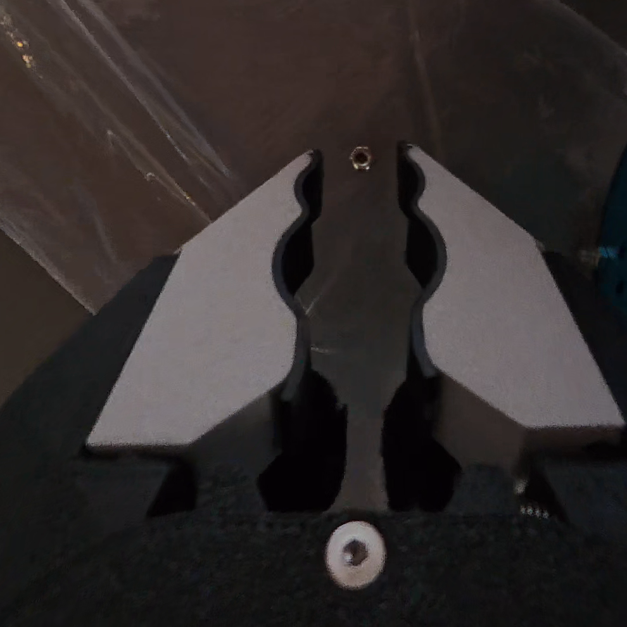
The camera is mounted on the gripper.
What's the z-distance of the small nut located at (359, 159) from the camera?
About 154 millimetres.

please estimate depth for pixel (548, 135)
About 152 millimetres.

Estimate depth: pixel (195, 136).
About 153 millimetres.

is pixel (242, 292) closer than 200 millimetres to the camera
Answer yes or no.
Yes.

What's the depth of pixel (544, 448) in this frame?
About 66 millimetres.

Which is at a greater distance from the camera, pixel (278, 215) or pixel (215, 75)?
Pixel (215, 75).

